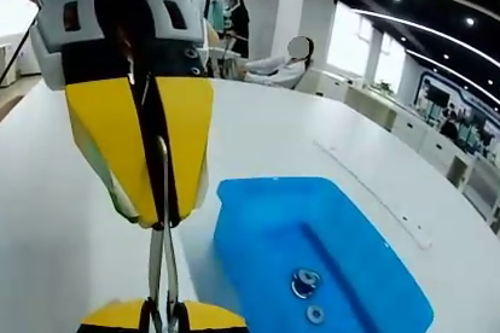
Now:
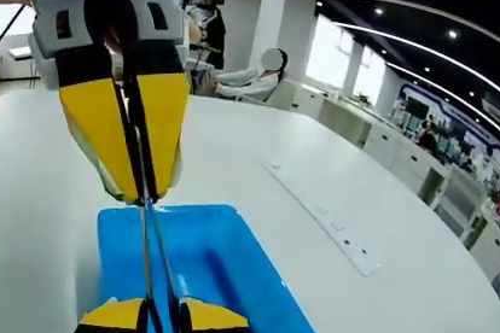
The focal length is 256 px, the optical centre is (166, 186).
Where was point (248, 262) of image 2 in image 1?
[349, 231]
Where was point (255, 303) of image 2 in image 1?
[356, 270]
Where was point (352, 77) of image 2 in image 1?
[372, 65]
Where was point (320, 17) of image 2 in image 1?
[339, 4]
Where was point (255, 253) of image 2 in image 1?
[357, 221]
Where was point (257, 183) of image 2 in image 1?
[321, 163]
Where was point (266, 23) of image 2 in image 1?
[286, 11]
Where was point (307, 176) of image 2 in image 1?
[359, 158]
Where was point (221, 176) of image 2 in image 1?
[288, 156]
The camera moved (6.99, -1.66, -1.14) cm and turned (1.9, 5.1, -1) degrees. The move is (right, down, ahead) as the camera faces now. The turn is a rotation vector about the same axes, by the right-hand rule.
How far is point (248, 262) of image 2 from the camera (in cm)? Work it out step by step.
Same point in image 1: (349, 231)
Lens distortion: too large to triangulate
Depth ≈ 19.6 cm
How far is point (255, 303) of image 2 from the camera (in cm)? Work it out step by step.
Same point in image 1: (356, 270)
Lens distortion: too large to triangulate
Depth ≈ 18.0 cm
